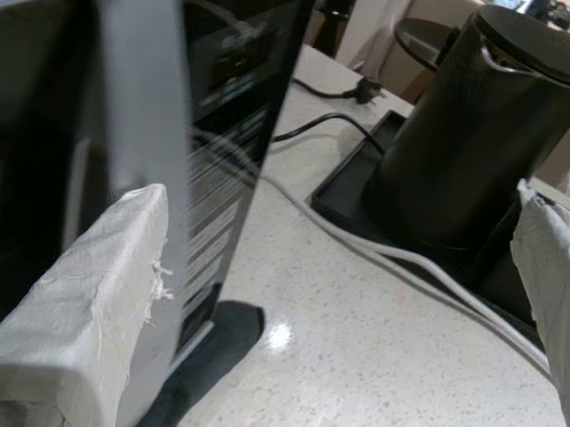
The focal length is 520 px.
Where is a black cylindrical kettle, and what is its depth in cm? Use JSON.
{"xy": [483, 124], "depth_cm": 42.4}
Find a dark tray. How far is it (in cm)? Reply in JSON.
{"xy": [352, 189], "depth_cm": 53.7}
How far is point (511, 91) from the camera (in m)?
0.400
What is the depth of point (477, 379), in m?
0.408
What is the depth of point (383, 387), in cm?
37.5
